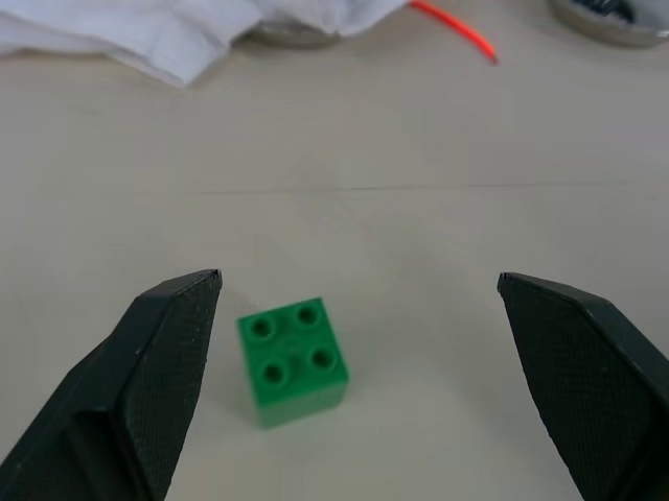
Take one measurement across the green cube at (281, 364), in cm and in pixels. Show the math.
Actual span ≈ 3.2 cm
Opposite edges: (248, 374), (340, 349)
Apparent span = √((340 - 248)² + (374 - 349)²) = 95 px
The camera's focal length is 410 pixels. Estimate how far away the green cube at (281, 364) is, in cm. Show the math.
Distance = focal length × actual span / apparent span = 410 × 3.2 / 95 = 13.8 cm
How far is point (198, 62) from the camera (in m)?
0.299
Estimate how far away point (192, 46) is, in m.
0.298
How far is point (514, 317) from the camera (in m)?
0.096
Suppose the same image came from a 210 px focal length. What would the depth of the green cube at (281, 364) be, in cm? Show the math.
Distance = focal length × actual span / apparent span = 210 × 3.2 / 95 = 7.1 cm
